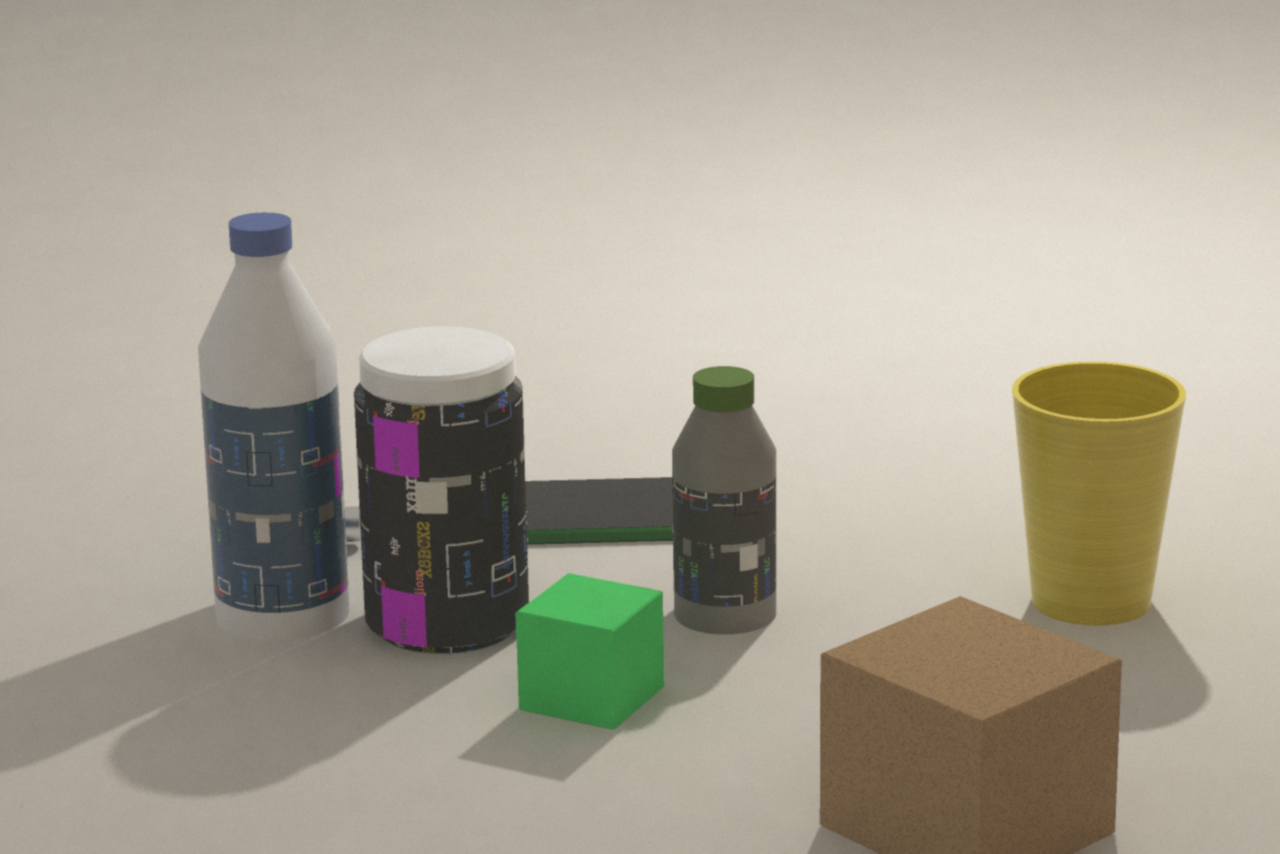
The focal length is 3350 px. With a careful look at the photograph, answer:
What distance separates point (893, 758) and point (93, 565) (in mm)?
515

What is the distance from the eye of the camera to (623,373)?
6.548 feet

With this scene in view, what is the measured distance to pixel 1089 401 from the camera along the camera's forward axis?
5.496ft

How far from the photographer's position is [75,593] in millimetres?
1703

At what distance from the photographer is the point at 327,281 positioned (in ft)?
7.109

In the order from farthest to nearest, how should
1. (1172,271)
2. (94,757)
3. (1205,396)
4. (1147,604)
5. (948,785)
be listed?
(1172,271)
(1205,396)
(1147,604)
(94,757)
(948,785)

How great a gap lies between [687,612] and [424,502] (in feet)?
0.487

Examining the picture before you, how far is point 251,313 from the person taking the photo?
159.7cm

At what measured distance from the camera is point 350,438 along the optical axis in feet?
6.241

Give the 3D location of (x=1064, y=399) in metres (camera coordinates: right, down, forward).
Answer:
(0.212, -0.014, 1.673)

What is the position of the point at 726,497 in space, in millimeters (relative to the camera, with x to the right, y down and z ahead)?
(42, 34, 1618)

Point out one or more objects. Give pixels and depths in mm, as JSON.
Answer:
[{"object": "cube", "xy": [590, 650], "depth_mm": 1537}]

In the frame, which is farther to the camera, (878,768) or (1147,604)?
(1147,604)

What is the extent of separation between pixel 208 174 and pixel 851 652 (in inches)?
42.83

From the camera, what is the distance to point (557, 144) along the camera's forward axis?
8.058 ft

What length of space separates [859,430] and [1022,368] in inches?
5.62

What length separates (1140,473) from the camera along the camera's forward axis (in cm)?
161.2

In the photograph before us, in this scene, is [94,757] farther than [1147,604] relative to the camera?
No
